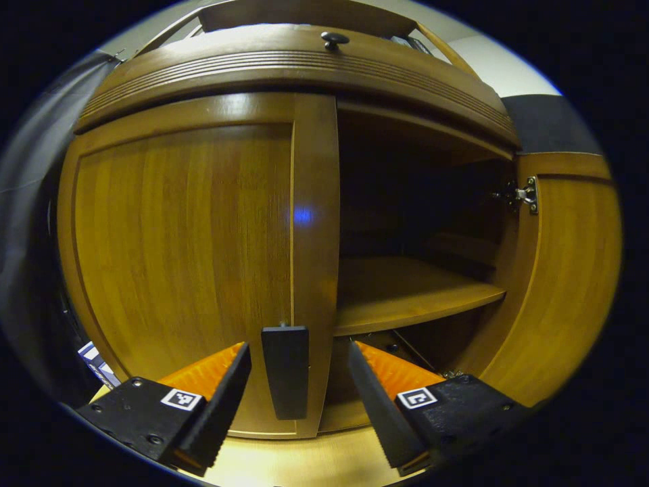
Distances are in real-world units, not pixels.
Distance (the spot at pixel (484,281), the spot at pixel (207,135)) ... 38 centimetres
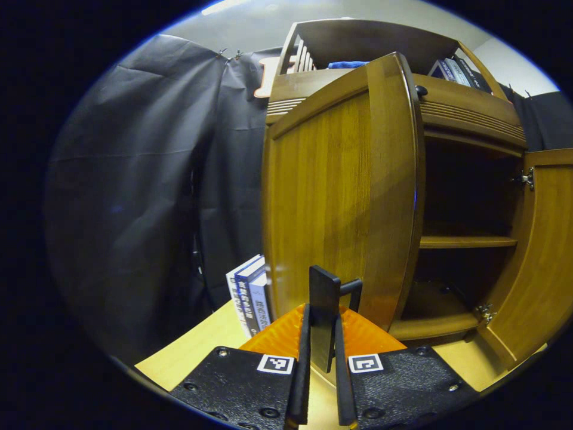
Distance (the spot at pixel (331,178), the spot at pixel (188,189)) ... 55 centimetres
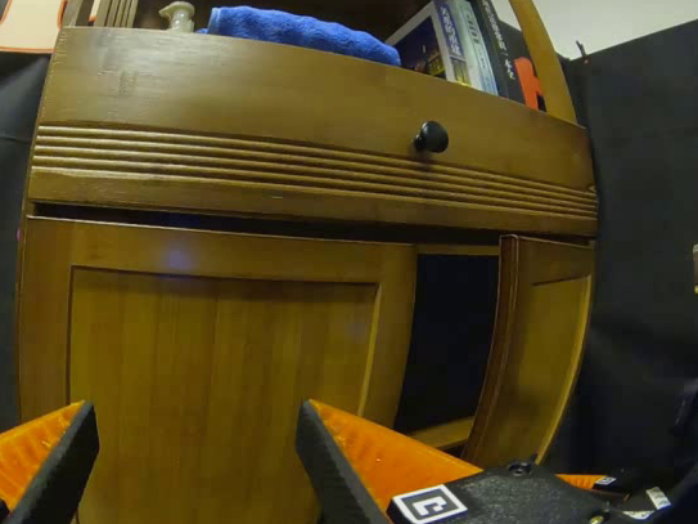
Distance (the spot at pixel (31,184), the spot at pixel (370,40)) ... 31 centimetres
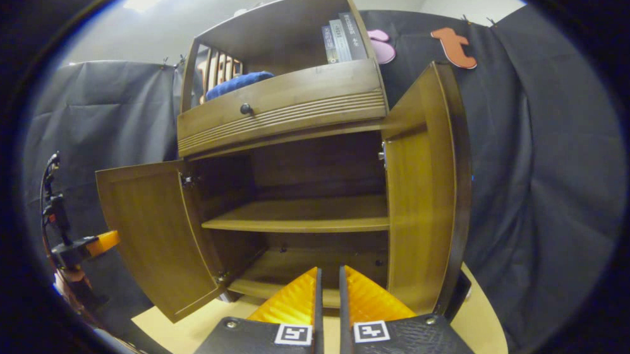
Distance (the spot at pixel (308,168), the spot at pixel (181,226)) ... 49 centimetres
